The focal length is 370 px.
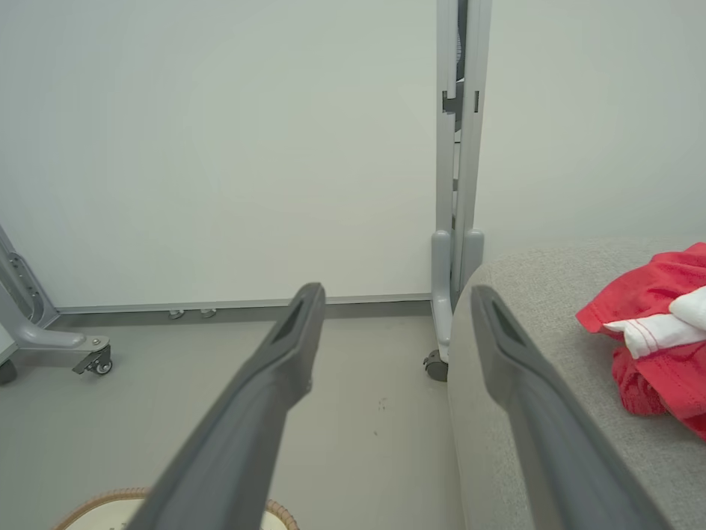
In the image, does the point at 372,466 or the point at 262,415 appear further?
the point at 372,466

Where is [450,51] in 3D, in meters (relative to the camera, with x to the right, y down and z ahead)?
(0.163, -0.358, 0.598)

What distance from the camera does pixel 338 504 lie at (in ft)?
1.78

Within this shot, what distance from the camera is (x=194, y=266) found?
0.85 m

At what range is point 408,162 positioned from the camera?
693mm

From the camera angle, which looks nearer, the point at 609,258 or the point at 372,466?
the point at 609,258

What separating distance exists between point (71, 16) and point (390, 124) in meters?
0.56

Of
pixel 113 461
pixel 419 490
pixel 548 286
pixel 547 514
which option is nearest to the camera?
pixel 547 514

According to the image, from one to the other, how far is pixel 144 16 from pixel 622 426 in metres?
0.83

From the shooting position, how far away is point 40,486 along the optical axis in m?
0.63

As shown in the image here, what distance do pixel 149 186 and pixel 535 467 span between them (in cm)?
85.0

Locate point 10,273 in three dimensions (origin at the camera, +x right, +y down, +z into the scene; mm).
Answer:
(-773, 19, 860)

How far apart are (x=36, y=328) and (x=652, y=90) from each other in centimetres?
131.9

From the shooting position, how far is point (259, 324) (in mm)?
931

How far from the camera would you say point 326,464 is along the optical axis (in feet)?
1.97

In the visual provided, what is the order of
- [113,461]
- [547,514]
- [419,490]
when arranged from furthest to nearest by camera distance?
[113,461], [419,490], [547,514]

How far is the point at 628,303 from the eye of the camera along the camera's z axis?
253mm

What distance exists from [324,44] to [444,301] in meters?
0.54

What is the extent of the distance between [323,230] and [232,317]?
0.38m

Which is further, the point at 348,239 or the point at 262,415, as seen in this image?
the point at 348,239

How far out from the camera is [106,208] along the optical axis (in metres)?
0.80

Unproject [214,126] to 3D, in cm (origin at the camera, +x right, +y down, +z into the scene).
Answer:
(-25.4, -25.4, 69.3)

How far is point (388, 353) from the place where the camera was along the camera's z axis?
0.79m
